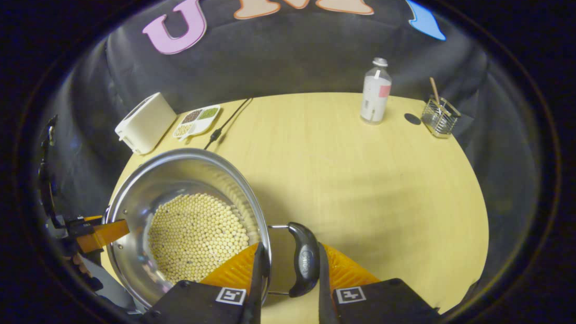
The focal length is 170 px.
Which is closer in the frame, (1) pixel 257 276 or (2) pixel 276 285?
(1) pixel 257 276

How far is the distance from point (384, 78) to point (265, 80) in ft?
1.096

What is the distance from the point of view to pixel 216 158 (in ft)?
0.560

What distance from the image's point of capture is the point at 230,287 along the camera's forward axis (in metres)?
0.062

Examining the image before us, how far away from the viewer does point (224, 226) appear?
0.183 metres

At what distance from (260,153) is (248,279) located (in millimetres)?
267

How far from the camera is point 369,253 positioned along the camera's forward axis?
0.177 metres

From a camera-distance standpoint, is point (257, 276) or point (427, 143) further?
point (427, 143)

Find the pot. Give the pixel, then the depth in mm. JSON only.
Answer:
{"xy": [161, 175], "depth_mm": 189}

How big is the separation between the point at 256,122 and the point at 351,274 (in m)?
0.383

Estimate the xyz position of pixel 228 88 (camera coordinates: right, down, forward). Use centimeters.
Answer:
(-18.7, -27.0, 46.7)

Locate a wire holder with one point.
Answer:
(439,117)

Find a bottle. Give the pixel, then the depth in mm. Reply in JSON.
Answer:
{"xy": [375, 91], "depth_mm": 289}

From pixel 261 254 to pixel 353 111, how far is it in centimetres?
41.2

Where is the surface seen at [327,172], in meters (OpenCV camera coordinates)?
(0.066, 0.019, 0.274)

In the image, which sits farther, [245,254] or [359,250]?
[359,250]

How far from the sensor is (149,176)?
0.179 m

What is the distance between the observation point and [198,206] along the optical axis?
0.202m

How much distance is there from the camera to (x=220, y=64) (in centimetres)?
39.0

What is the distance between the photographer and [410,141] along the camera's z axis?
1.051ft
